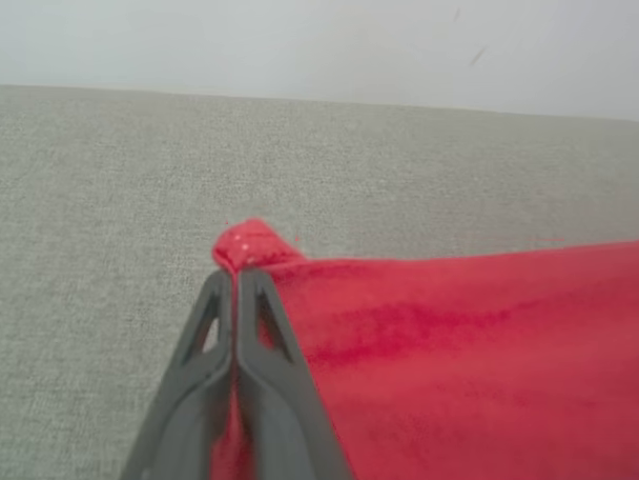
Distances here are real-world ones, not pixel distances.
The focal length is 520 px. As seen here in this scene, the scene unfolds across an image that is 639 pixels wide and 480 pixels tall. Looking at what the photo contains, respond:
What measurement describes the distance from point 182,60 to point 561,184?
35.4 centimetres

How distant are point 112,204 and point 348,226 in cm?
11.0

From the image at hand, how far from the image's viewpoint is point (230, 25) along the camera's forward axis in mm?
485

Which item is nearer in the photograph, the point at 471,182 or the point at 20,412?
the point at 20,412

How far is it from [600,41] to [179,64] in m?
0.418

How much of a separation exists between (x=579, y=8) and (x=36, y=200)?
1.744ft

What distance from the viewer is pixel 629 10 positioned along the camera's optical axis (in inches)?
21.52

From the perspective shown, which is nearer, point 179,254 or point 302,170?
point 179,254

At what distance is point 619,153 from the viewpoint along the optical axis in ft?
1.217

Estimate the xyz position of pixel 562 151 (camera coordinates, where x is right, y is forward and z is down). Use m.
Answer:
(0.153, 0.357, -0.056)

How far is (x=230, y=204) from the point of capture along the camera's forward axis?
0.242 metres

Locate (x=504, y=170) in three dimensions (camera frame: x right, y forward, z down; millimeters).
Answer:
(105, 318, -40)

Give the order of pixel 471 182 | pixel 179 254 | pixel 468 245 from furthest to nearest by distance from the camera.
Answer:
1. pixel 471 182
2. pixel 468 245
3. pixel 179 254

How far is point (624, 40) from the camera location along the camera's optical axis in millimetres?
563

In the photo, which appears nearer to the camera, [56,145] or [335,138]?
[56,145]

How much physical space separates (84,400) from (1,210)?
115 millimetres

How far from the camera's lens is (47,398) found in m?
0.146

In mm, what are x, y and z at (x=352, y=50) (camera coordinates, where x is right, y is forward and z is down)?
(31, 522, -185)

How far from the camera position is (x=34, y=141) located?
0.879 ft

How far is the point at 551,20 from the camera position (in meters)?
0.540

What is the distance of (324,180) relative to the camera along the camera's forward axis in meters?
0.274

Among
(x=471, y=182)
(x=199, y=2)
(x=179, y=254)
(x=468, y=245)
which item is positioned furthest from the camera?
(x=199, y=2)

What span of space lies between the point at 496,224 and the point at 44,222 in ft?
0.693
